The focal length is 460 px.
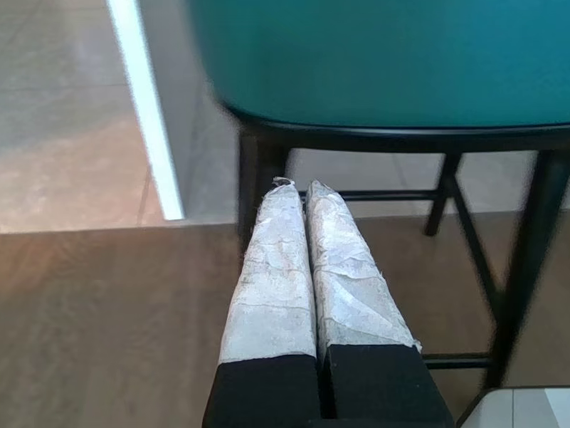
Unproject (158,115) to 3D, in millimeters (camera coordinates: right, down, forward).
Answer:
(-231, -181, 838)

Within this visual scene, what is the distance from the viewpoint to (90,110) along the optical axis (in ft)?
4.397

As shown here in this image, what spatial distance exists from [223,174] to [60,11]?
1244mm

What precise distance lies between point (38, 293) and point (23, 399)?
0.219 meters

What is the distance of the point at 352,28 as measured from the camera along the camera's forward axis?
0.879 ft

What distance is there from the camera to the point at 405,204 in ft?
3.539

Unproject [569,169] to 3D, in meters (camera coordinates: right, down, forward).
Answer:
(0.269, -0.042, 0.448)

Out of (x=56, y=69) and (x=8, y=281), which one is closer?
(x=8, y=281)

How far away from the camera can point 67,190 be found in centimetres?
109.5

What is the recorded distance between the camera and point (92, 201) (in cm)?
106.9

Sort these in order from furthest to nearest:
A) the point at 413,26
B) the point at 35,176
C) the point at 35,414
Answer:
1. the point at 35,176
2. the point at 35,414
3. the point at 413,26

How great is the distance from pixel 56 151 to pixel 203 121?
0.401 metres

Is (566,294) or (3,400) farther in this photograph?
(566,294)

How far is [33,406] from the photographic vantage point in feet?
2.430

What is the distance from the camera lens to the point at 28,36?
1.665 metres

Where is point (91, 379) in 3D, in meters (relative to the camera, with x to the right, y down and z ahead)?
(-0.334, 0.287, 0.774)

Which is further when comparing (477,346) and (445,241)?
(445,241)

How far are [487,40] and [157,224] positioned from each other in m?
0.862

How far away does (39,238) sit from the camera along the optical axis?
0.989m

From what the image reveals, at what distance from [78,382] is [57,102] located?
0.929 m

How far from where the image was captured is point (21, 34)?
1.683 metres

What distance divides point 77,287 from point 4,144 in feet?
1.893

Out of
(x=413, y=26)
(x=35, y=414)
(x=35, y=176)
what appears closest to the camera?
(x=413, y=26)
